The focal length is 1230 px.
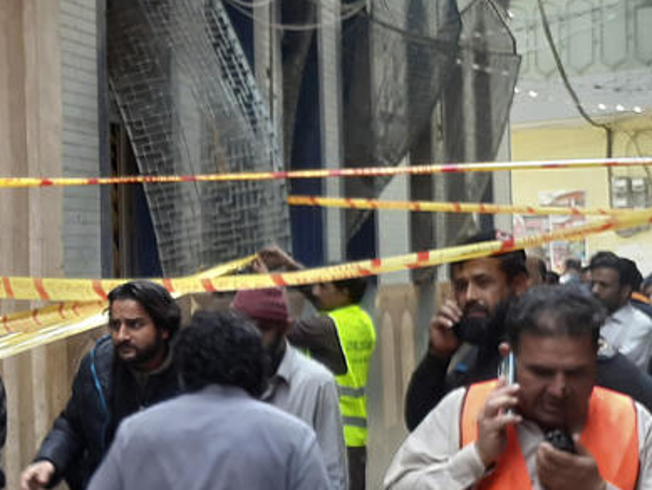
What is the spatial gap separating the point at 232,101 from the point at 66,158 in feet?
4.70

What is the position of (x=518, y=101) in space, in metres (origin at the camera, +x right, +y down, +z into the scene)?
(4.31, -3.20, 27.94)

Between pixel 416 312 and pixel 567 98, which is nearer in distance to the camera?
pixel 416 312

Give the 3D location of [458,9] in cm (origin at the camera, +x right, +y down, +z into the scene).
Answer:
(154, -274, 1455)

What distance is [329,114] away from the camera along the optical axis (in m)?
11.0

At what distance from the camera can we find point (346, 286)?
20.8 feet

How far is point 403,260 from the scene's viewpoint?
511cm

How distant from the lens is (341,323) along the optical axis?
6215mm

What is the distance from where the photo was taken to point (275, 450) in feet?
10.5

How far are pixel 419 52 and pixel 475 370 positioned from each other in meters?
8.49

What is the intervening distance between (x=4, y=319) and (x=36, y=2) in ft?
6.80

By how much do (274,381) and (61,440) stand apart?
0.84 meters

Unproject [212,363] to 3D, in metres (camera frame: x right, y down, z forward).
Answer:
(-0.31, 0.32, 3.31)

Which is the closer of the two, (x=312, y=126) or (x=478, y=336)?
(x=478, y=336)

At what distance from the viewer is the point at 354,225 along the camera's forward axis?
11.5m

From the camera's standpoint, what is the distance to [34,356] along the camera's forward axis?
22.2 ft

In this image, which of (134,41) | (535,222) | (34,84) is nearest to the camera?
(34,84)

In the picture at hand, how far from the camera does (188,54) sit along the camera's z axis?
7.94 m

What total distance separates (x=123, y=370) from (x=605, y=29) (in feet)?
79.6

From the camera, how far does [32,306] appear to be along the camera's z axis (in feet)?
22.8

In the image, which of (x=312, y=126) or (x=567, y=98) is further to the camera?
(x=567, y=98)

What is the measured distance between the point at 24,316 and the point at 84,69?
83.4 inches

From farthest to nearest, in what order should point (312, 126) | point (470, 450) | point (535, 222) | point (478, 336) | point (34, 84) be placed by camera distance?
point (535, 222), point (312, 126), point (34, 84), point (478, 336), point (470, 450)
